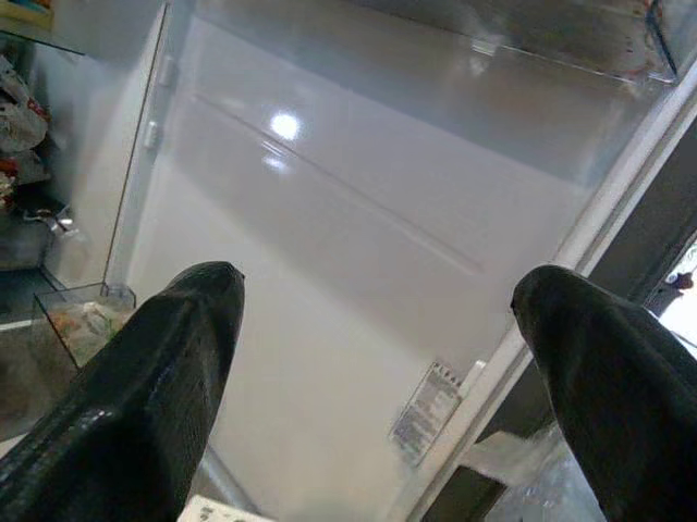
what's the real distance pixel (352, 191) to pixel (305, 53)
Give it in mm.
153
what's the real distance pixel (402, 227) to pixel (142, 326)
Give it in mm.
322
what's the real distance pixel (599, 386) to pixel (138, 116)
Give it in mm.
684
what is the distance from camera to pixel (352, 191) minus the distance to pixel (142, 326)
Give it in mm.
341
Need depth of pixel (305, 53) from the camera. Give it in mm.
435
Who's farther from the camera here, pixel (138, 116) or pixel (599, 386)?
pixel (138, 116)
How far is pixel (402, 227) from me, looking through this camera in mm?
377
